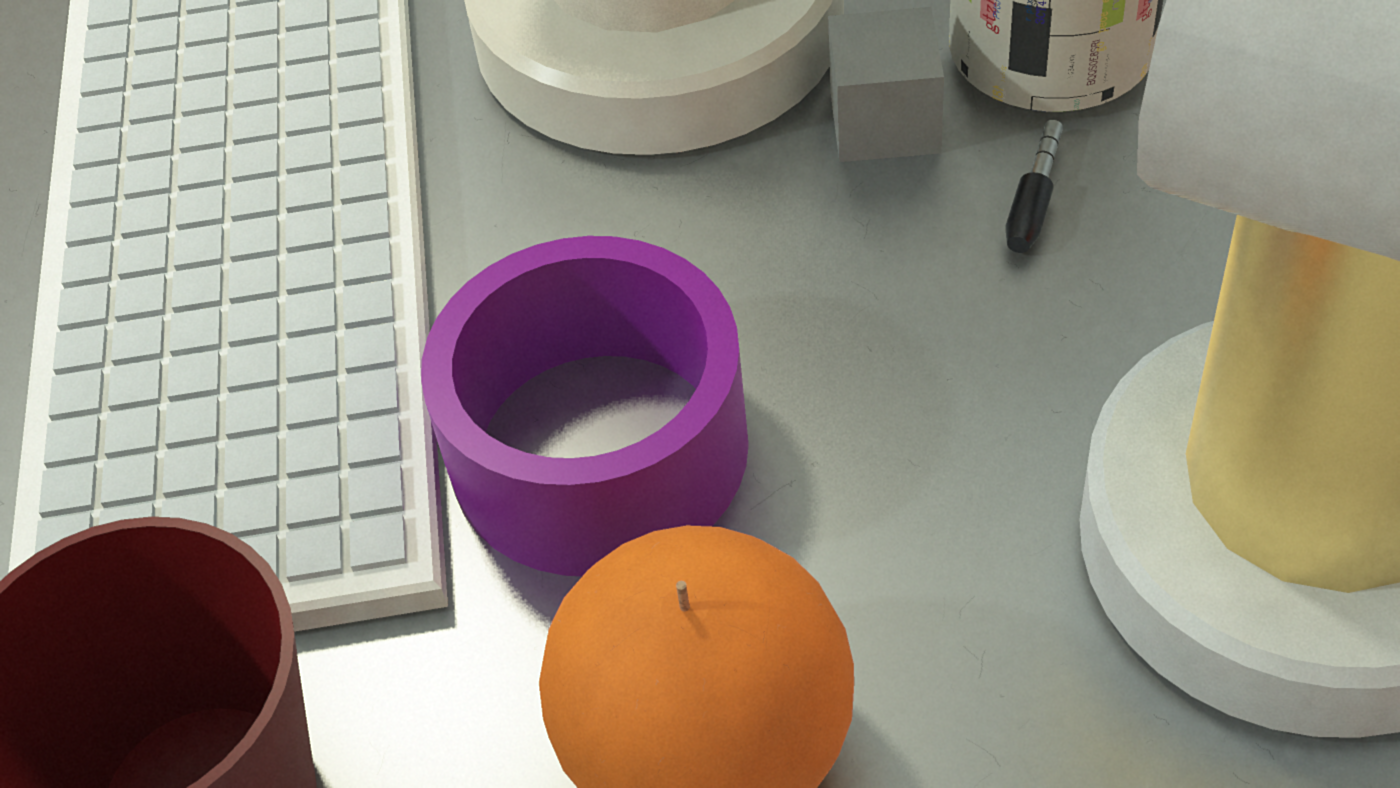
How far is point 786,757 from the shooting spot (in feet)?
1.50

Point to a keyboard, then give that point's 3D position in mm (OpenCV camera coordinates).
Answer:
(240, 296), at (-152, -32, 616)

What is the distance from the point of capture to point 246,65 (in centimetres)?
68.7

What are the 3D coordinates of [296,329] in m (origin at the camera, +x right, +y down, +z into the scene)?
(-0.131, -0.021, 0.606)

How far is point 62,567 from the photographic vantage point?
0.49 m

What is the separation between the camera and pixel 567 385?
60.4 centimetres

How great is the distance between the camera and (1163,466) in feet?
1.72

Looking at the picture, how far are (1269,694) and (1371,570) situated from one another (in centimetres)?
4.2

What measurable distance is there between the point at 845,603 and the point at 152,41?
35.1cm

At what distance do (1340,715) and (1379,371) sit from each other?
0.11 m

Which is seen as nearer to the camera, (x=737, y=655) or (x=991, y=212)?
(x=737, y=655)

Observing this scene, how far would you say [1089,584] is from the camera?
543 mm

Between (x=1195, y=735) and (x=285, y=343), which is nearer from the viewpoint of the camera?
(x=1195, y=735)

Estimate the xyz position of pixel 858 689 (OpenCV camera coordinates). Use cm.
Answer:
(4.5, 8.4, 52.8)

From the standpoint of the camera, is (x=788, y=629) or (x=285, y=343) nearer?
(x=788, y=629)

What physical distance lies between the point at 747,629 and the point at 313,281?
23.3cm

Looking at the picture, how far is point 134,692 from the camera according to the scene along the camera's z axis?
522mm

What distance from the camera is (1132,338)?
0.60m
